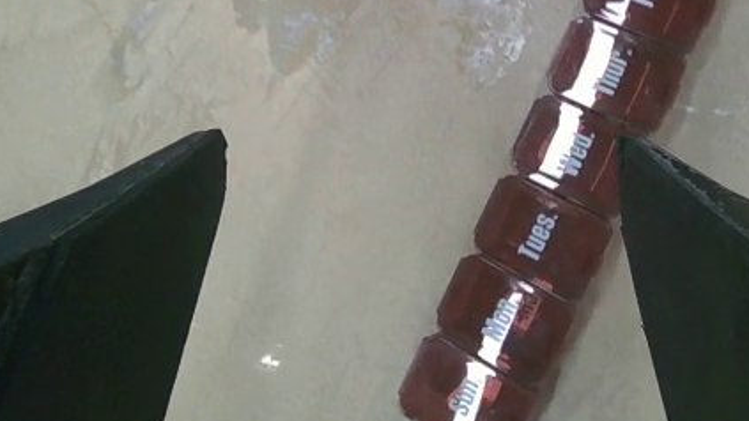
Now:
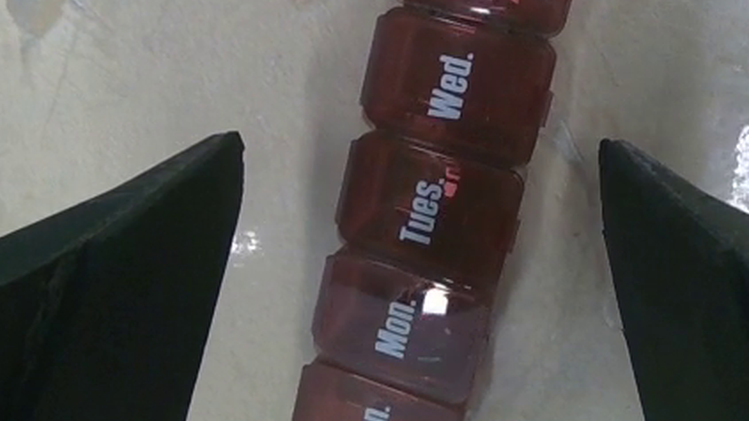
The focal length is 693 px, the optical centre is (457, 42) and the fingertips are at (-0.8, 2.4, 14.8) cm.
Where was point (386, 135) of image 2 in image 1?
[523, 178]
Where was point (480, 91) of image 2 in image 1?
[594, 161]
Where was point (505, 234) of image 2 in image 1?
[591, 264]
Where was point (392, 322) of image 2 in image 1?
[497, 314]
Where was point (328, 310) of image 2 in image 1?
[453, 298]
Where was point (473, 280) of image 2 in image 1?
[563, 292]
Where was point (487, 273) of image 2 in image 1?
[574, 289]
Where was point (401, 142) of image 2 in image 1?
[533, 185]
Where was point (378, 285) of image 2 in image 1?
[493, 284]
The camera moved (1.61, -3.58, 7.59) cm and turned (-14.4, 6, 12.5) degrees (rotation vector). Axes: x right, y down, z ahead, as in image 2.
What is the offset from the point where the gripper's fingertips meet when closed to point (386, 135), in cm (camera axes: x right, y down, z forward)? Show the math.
In image 1: (523, 178)
Lens distortion: small
Corrected for the turn = (523, 178) rotated by (14.4, -6, -12.5) degrees = (458, -6)
Parallax in y = -6 − 135 = -141 px
Pixels from centre = -6 − 42 = -48 px
Depth = (focal length × move down − pixels from centre × move ahead) ÷ parallax = (693 × (-3.58) − (-48) × 7.59) ÷ (-141) = (-2480.94 − (-364.32)) ÷ (-141) = -2116.62 ÷ (-141) = 15.0 cm
Right of the camera = (x − centre x) × depth ÷ focal length = (386 − 457) × 15.0 ÷ 693 = -1.5 cm
Down from the camera = (y − centre y) × depth ÷ focal length = (135 − 42) × 15.0 ÷ 693 = 2.0 cm
Offset = (right, down, depth) − fingertips = (-1.5, 2.0, 15.0) − (-0.8, 2.4, 14.8) = (-0.7, -0.4, 0.2) cm
Would the fingertips close on that exact spot? yes
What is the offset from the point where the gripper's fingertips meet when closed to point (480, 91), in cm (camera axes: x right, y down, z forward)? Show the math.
In image 1: (594, 161)
Lens distortion: small
Corrected for the turn = (594, 161) rotated by (14.4, -6, -12.5) degrees = (523, -38)
Parallax in y = -38 − 91 = -129 px
Pixels from centre = -38 − 42 = -80 px
Depth = (focal length × move down − pixels from centre × move ahead) ÷ parallax = (693 × (-3.58) − (-80) × 7.59) ÷ (-129) = (-2480.94 − (-607.2)) ÷ (-129) = -1873.74 ÷ (-129) = 14.5 cm
Right of the camera = (x − centre x) × depth ÷ focal length = (480 − 457) × 14.5 ÷ 693 = 0.5 cm
Down from the camera = (y − centre y) × depth ÷ focal length = (91 − 42) × 14.5 ÷ 693 = 1.0 cm
Offset = (right, down, depth) − fingertips = (0.5, 1.0, 14.5) − (-0.8, 2.4, 14.8) = (1.3, -1.4, -0.3) cm
Would the fingertips close on that exact spot? maybe
